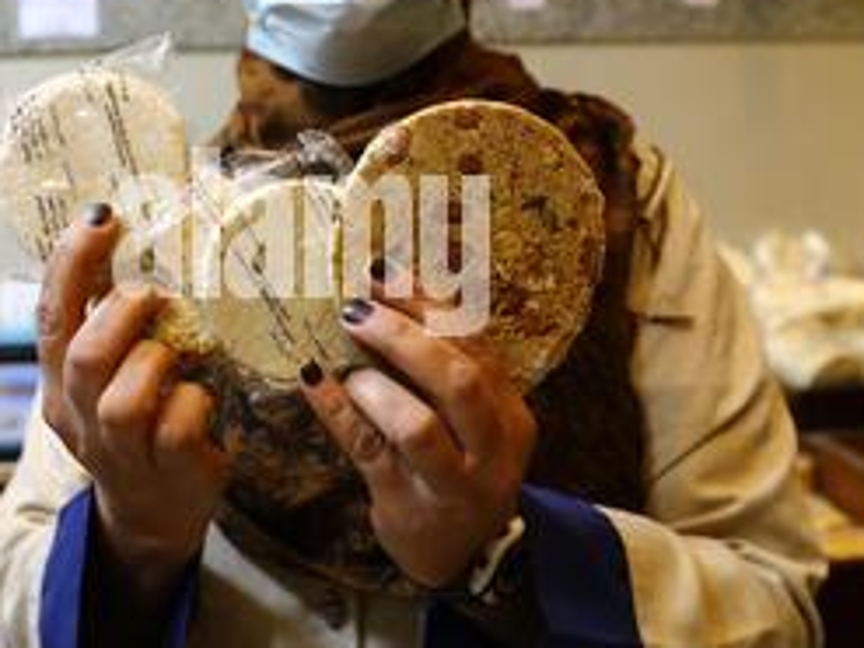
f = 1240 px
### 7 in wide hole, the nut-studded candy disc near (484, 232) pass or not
Yes

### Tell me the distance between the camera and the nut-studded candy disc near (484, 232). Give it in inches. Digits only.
27

